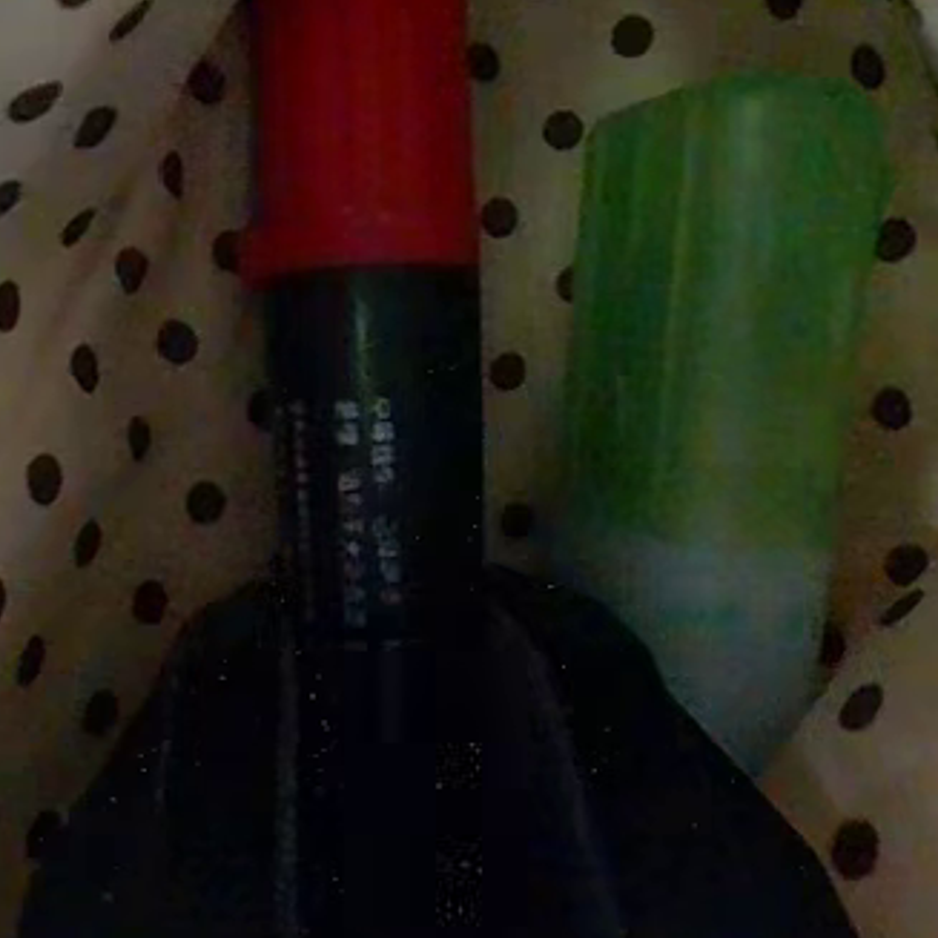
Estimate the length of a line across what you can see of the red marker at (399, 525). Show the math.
Actual span ≈ 1.6 cm
Endpoints: (283, 531), (480, 522)
Span in pixels = sqrt((480 - 283)^2 + (531 - 522)^2) = 197 px
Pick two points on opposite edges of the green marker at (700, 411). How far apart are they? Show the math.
Actual span ≈ 2.4 cm
Endpoints: (561, 391), (851, 434)
Span in pixels = sqrt((851 - 561)^2 + (434 - 391)^2) = 293 px
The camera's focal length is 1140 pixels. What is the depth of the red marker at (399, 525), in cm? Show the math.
Distance from the camera = focal length * actual span / span in pixels = 1140 * 1.6 / 197 = 9.3 cm
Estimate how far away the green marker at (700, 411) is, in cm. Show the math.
Distance from the camera = focal length * actual span / span in pixels = 1140 * 2.4 / 293 = 9.3 cm
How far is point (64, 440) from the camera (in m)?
0.094
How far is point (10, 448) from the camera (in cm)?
8.9
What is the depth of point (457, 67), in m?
0.092
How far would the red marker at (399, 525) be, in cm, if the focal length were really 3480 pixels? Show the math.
Distance from the camera = focal length * actual span / span in pixels = 3480 * 1.6 / 197 = 28.3 cm
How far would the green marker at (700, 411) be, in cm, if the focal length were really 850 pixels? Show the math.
Distance from the camera = focal length * actual span / span in pixels = 850 * 2.4 / 293 = 7.0 cm
